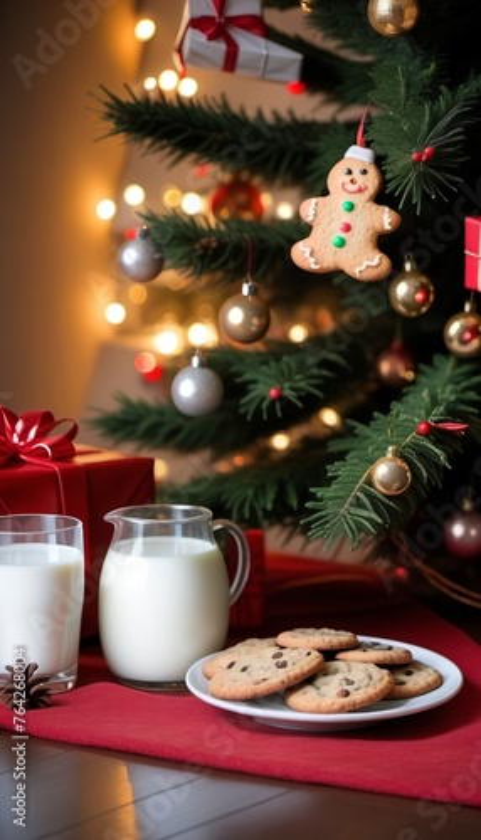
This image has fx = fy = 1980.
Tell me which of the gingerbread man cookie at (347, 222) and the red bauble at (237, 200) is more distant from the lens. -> the red bauble
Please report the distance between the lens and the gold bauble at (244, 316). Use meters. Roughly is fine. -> ~1.84 meters
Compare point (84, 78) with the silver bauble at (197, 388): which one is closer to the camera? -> the silver bauble at (197, 388)
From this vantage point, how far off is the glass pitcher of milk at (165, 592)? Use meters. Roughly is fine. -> ~1.60 meters
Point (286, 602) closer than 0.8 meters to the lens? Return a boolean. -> false
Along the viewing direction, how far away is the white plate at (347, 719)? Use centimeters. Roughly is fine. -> ~146 centimeters
